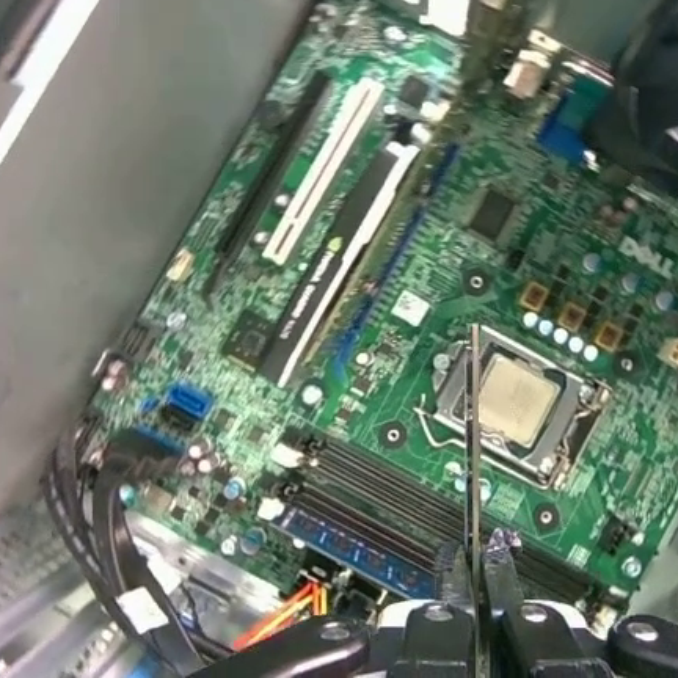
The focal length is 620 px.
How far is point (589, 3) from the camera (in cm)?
20.6
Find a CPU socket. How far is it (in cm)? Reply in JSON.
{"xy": [540, 410], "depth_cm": 26.4}
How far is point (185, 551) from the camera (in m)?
0.263
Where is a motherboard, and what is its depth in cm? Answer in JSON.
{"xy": [397, 203], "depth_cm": 20.1}
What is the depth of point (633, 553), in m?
0.270
